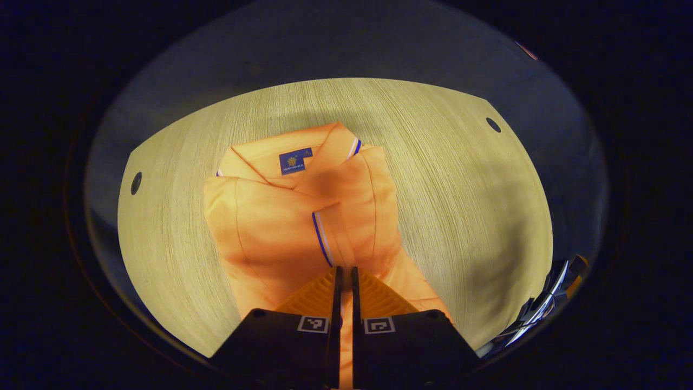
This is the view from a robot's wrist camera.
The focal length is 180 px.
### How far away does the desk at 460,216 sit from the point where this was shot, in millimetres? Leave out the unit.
192

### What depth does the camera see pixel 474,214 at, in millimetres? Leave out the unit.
195

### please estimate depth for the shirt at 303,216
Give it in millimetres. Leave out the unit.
166

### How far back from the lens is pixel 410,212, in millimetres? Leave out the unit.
191

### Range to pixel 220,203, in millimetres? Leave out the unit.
161

